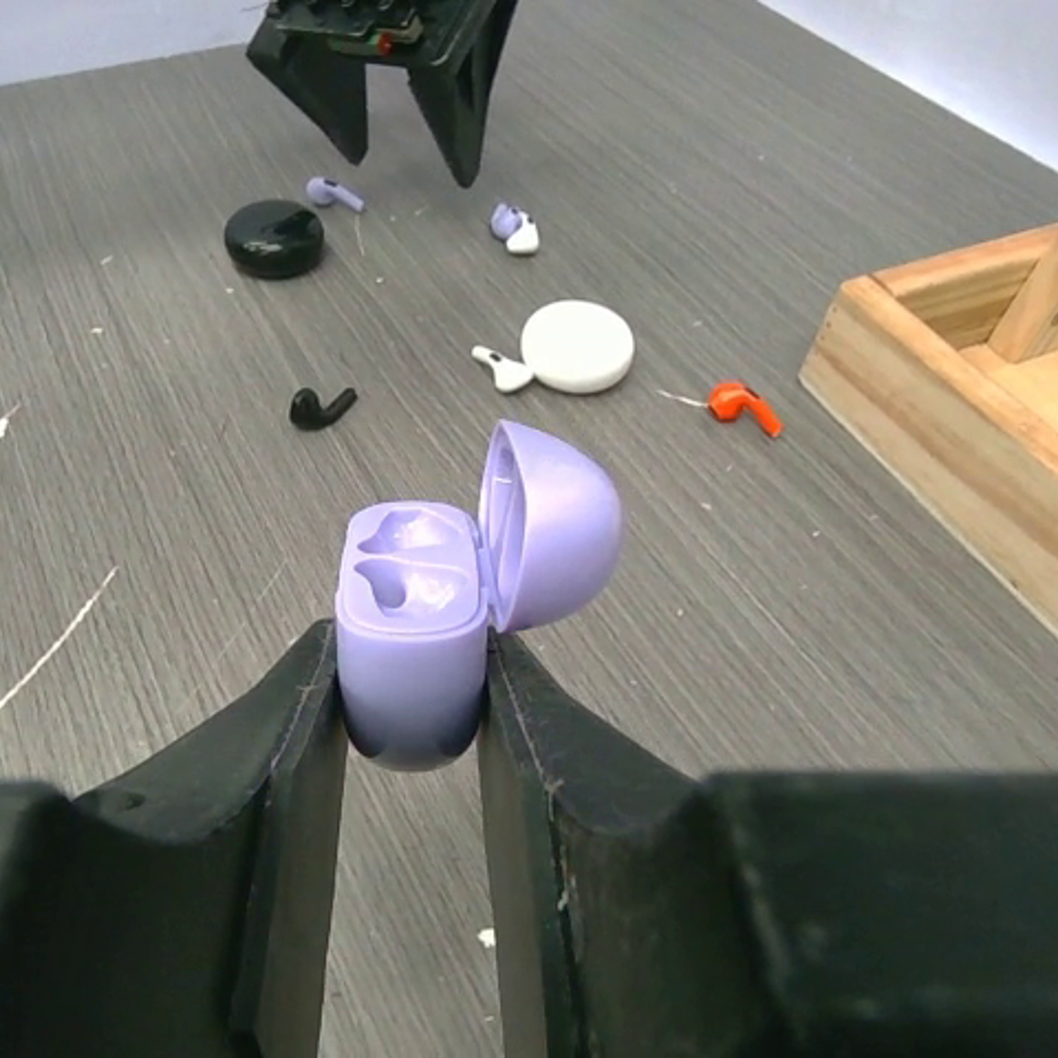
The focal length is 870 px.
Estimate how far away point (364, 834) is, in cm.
25.6
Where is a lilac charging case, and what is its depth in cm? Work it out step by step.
Position in the image: (428, 574)
Endpoints: (344, 709), (568, 445)
Size in the image = √((568 − 344)² + (709 − 445)²) = 346 px
True size ≈ 4.7 cm
Depth = focal length × true size ÷ size in the image = 870 × 4.7 ÷ 346 = 11.8 cm
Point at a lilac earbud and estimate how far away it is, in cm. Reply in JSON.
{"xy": [320, 188], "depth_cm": 46.0}
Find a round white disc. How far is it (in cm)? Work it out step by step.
Position in the image: (576, 342)
Endpoints: (521, 347), (633, 347)
Size in the image = 633 − 521 = 112 px
True size ≈ 4.8 cm
Depth = focal length × true size ÷ size in the image = 870 × 4.8 ÷ 112 = 37.3 cm
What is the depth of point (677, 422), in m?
0.368
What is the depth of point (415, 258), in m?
0.438
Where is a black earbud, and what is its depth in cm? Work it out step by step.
Position in the image: (307, 413)
Endpoints: (289, 409), (347, 409)
Size in the image = 347 − 289 = 58 px
True size ≈ 2.5 cm
Depth = focal length × true size ÷ size in the image = 870 × 2.5 ÷ 58 = 37.5 cm
